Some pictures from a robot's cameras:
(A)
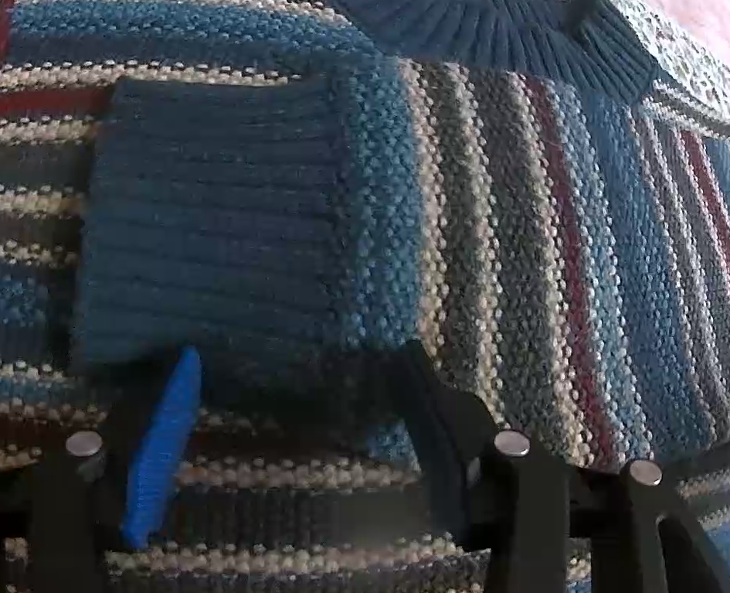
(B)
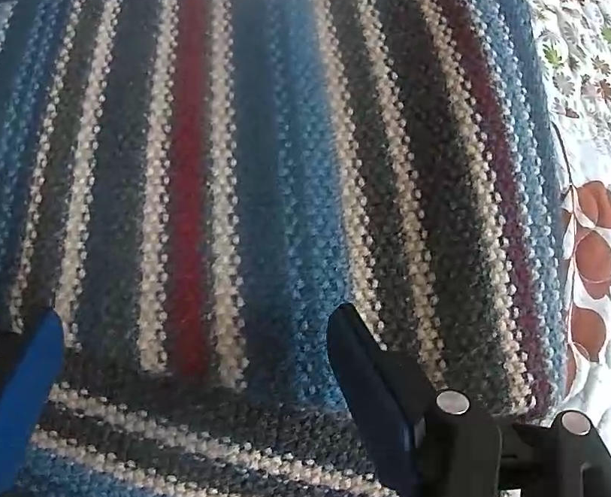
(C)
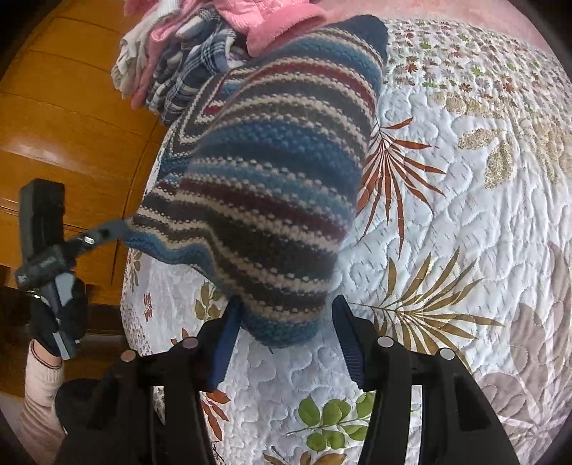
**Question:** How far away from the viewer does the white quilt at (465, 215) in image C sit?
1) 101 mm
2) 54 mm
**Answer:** 1

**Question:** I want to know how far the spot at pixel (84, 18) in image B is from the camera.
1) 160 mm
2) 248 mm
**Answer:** 1

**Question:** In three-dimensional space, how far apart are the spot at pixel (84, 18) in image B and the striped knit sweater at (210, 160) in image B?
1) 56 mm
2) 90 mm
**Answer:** 2

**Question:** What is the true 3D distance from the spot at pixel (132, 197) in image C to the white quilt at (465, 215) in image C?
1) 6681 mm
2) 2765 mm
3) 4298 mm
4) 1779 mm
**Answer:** 4

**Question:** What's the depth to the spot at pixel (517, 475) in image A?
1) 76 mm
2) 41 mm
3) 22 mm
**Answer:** 1

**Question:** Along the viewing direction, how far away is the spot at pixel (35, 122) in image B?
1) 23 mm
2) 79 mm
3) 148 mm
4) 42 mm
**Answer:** 3

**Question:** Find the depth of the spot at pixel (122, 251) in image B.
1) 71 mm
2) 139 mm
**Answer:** 2

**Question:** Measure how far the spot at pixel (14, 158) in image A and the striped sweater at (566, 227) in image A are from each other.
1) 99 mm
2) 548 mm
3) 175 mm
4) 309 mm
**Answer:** 3

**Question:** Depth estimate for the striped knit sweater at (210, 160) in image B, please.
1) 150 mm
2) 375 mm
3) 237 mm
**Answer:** 1

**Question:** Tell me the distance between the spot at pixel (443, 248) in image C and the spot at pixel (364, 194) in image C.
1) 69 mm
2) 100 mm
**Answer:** 1

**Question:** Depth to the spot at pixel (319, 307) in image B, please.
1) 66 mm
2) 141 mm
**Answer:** 2

